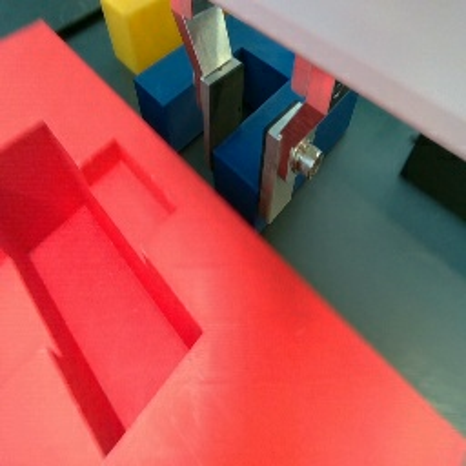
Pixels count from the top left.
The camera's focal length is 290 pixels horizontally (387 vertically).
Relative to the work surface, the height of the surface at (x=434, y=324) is 0.0 in.
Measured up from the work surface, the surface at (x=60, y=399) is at 2.1 in.
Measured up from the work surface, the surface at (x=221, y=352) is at 2.1 in.
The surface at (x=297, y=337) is 2.1 in above the work surface.
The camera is 5.2 in above the work surface.
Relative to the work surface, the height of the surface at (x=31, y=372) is 2.1 in.
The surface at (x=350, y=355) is 2.1 in above the work surface.
